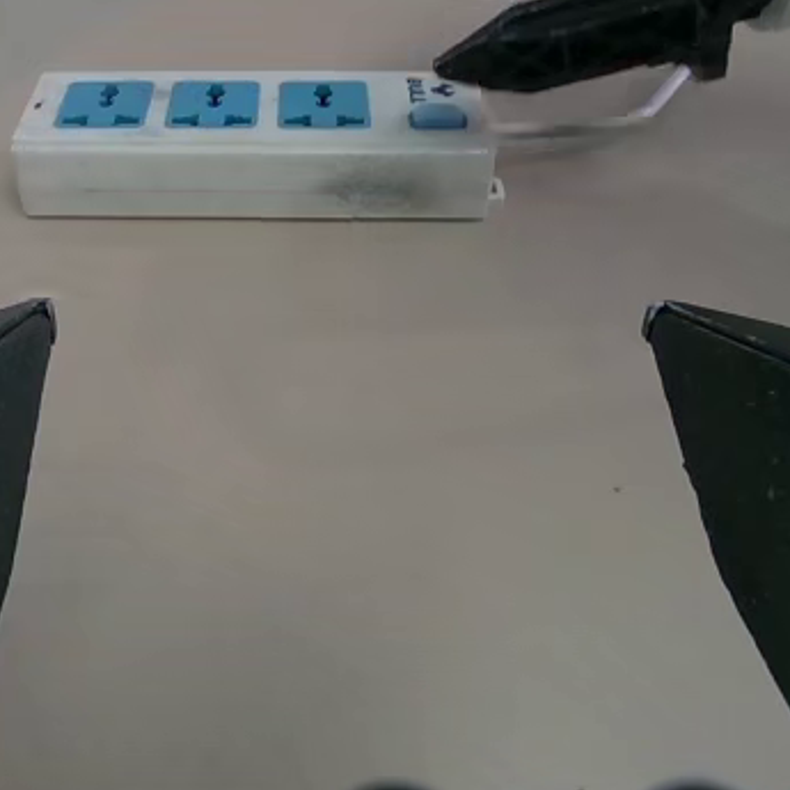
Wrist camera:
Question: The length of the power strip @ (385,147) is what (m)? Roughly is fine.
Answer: 0.17 m.

